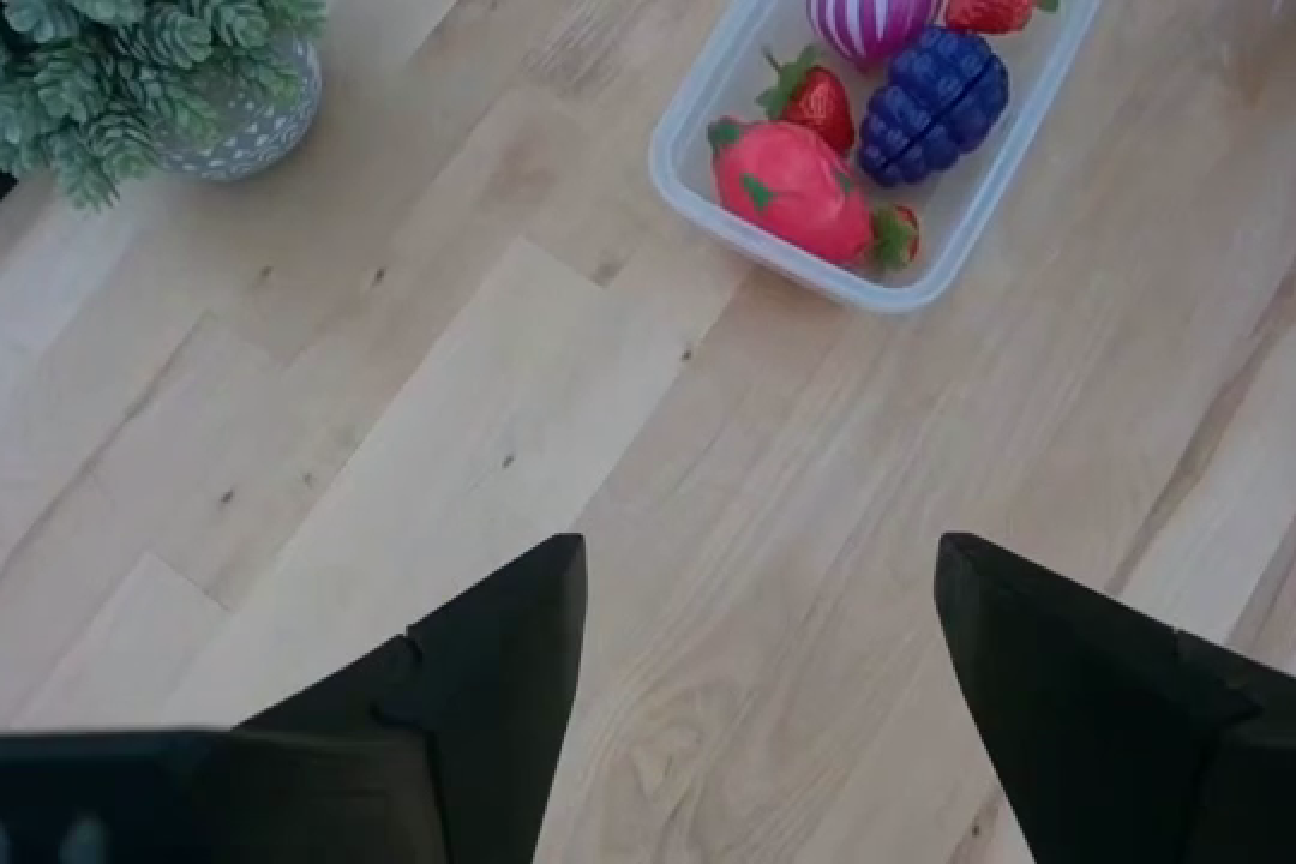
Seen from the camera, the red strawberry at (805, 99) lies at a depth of 30.9 cm.
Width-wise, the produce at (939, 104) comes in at 4.4 cm.
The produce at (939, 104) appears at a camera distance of 29.2 cm.
